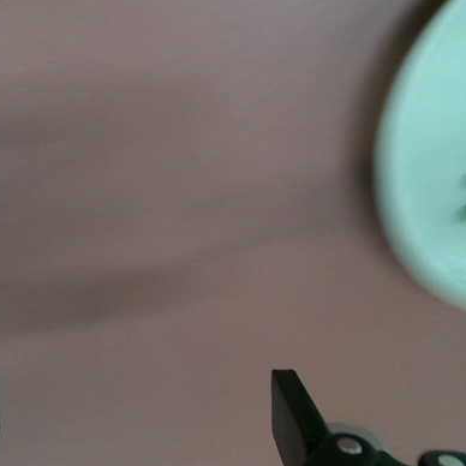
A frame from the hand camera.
The side of the gripper that the green plate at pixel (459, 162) is on is the right.
Depth-wise, along the approach, the green plate lies in front of the fingers by 9.2 centimetres.
To bring the jaws onto the green plate vertically in the wrist view, the gripper should travel 7.5 centimetres up.
